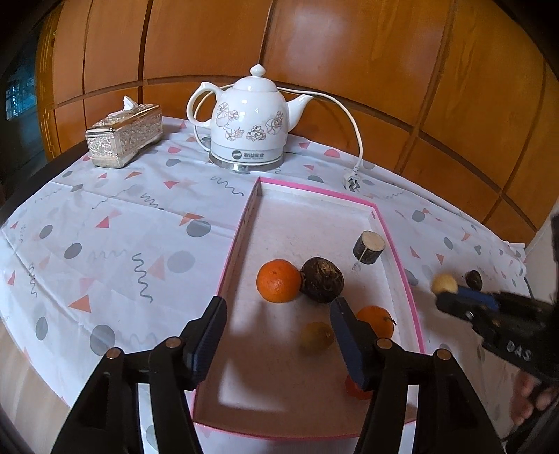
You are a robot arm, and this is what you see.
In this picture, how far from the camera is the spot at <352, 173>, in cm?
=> 38.3 centimetres
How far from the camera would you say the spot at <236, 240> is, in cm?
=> 21.1 centimetres
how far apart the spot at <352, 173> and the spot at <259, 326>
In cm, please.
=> 33.4 centimetres
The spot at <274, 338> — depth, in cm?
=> 17.1 centimetres
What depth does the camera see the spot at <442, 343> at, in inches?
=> 7.3 inches
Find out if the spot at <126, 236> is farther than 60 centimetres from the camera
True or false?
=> false
